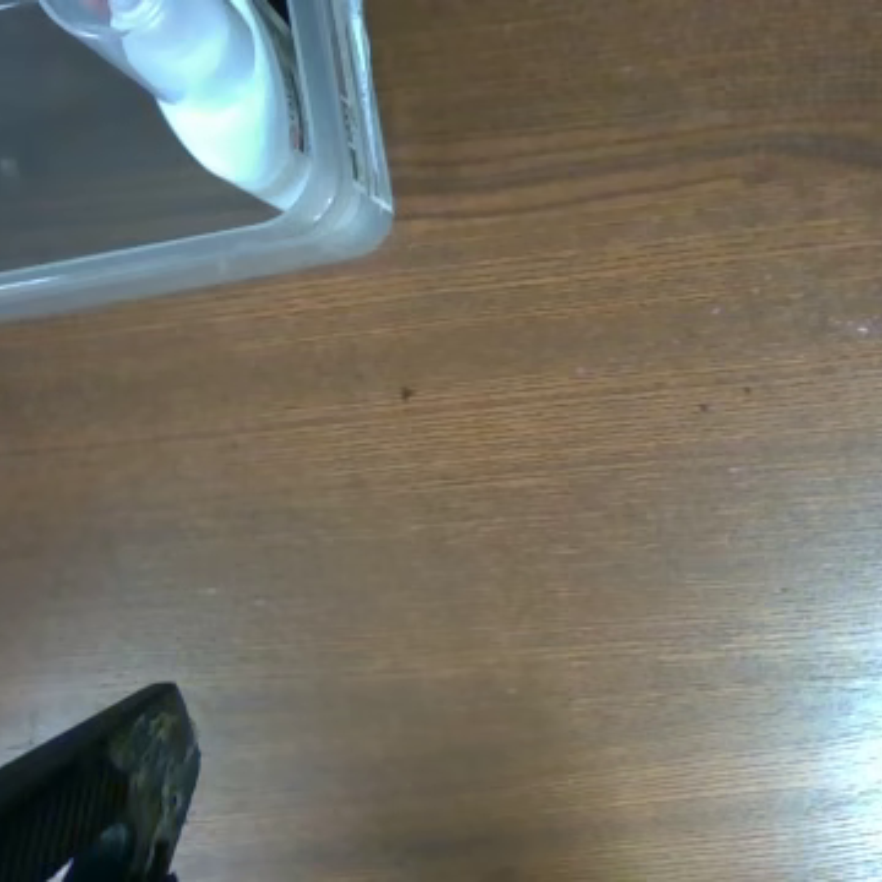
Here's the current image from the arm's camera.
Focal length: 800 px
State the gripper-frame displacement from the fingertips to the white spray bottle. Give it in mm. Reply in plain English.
Travel 85 mm left, 77 mm up and 137 mm forward.

